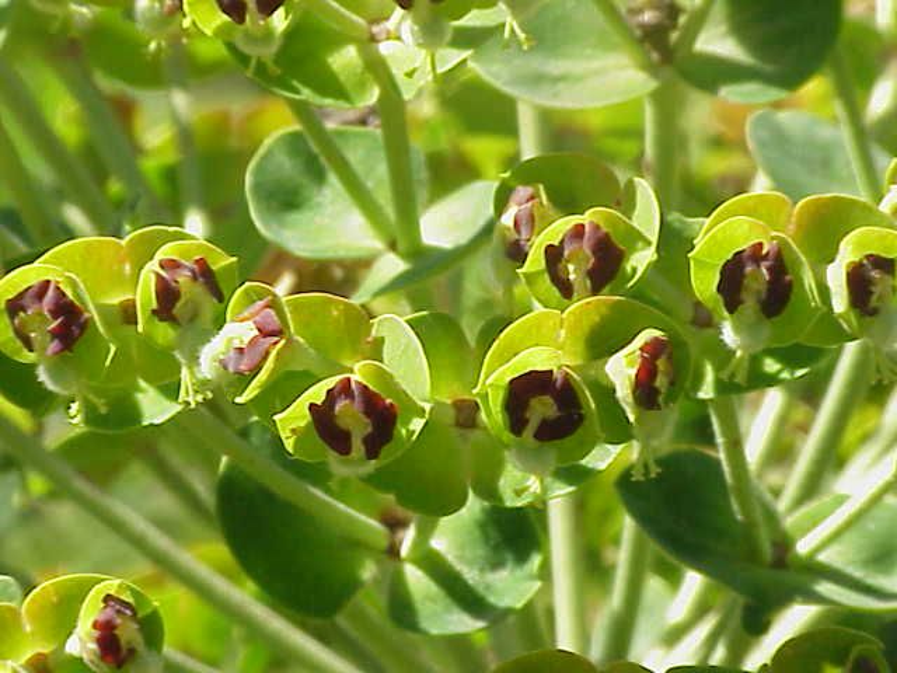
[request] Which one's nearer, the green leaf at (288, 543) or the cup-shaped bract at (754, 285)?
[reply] the cup-shaped bract
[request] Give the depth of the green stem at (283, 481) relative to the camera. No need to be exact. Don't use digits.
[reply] twenty-two centimetres
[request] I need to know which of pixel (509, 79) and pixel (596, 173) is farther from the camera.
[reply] pixel (509, 79)
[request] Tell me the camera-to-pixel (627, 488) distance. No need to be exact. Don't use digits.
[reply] twenty-three centimetres
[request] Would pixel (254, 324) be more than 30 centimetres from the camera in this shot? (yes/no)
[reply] no
